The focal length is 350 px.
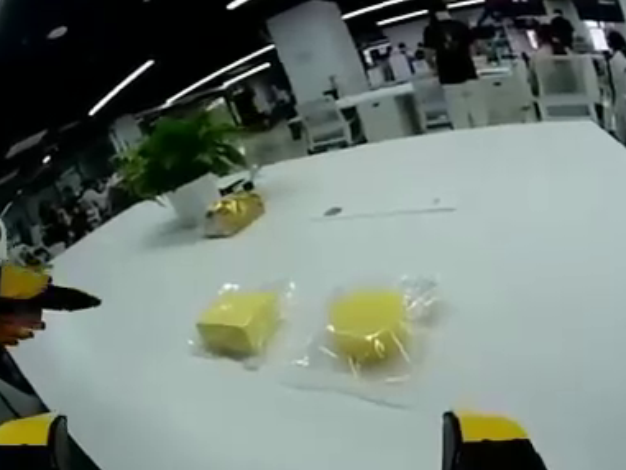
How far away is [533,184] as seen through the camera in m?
0.540

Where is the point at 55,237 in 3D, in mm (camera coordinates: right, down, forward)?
(-4541, -58, 4942)

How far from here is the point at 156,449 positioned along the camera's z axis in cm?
27.3

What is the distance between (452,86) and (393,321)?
2.782 metres

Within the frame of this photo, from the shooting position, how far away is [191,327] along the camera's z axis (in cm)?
47.5

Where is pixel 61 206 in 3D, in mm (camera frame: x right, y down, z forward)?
(-4423, -627, 5006)

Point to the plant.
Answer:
(183, 161)

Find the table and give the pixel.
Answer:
(580, 273)

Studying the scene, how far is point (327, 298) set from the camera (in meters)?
0.444

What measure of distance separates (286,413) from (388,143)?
1020 millimetres

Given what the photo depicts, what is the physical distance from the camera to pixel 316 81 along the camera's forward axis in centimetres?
557.7

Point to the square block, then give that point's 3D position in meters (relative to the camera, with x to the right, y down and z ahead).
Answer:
(239, 321), at (-0.083, 0.098, 0.378)

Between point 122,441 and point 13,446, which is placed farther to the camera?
point 122,441

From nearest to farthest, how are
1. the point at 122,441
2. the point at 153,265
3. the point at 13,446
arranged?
the point at 13,446 → the point at 122,441 → the point at 153,265

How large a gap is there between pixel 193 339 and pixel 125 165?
0.687m

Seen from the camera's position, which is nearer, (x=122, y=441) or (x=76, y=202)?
(x=122, y=441)

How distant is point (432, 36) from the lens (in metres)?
2.417

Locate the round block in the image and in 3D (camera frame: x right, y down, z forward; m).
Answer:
(367,324), at (0.052, 0.082, 0.316)

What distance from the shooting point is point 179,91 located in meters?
5.492

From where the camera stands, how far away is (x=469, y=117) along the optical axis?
8.488 ft

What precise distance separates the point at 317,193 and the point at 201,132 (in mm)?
359
